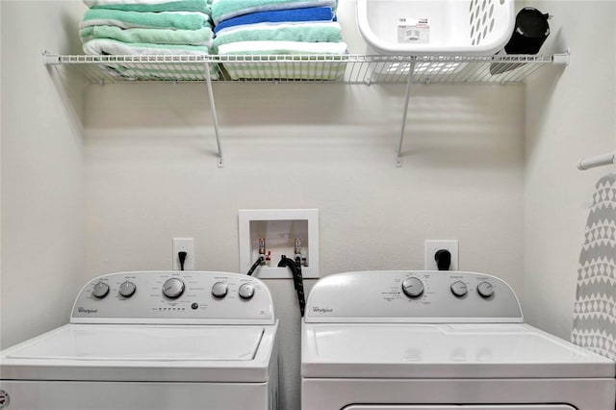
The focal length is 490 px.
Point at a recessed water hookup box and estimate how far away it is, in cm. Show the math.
Position in the image: (279, 241)
Endpoints: (240, 239), (318, 243)
Size in the image = √((318 − 240)² + (243 − 239)²) = 78 px
Real size ≈ 25.4 cm
Distance from the camera = focal length × real size / size in the image = 490 × 25.4 / 78 = 159.6 cm
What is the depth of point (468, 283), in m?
1.396
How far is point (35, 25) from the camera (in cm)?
133.3
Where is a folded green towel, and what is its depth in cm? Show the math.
Position in the image: (148, 36)
Endpoints: (79, 33), (211, 38)
Size in the image = √((211 − 79)² + (38 − 33)²) = 132 px
Real size ≈ 37.4 cm
Distance from the camera = focal length × real size / size in the image = 490 × 37.4 / 132 = 138.8 cm
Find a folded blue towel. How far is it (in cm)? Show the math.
Position in the image: (280, 16)
Endpoints: (214, 28), (333, 12)
Size in the image = √((333 − 214)² + (28 − 12)²) = 120 px
Real size ≈ 34.5 cm
Distance from the camera = focal length × real size / size in the image = 490 × 34.5 / 120 = 140.9 cm
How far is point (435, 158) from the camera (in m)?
1.591
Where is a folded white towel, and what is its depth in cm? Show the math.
Position in the image: (283, 47)
Endpoints: (218, 48), (347, 47)
Size in the image = √((347 − 218)² + (48 − 47)²) = 129 px
Real size ≈ 36.4 cm
Distance from the camera = focal length × real size / size in the image = 490 × 36.4 / 129 = 138.3 cm
